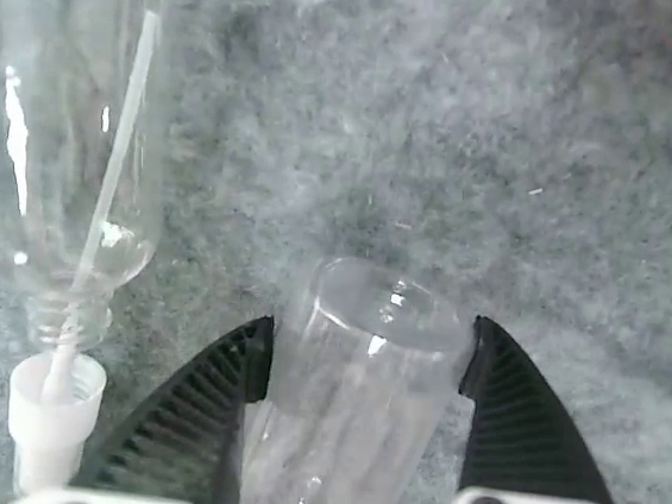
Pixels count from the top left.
In the real scene, the point at 646,379 and the point at 622,345 are separated by 1.2 cm, point to point.
In the real scene, the point at 303,108 and the point at 56,163 are separated by 7.1 cm, point to point.
In the real scene, the point at 45,20 and the point at 397,237 are separated by 10.8 cm, point to point.
The distance from the camera to the point at 303,108 comes out to 13.9 cm.
The distance from the camera to the point at 56,163 comes out to 15.1 cm.
The image puts the point at 397,237 at a depth of 14.4 cm.
The image puts the point at 646,379 at a depth of 14.4 cm.
From the viewpoint of this photo, the point at 622,345 is 14.3 cm away.
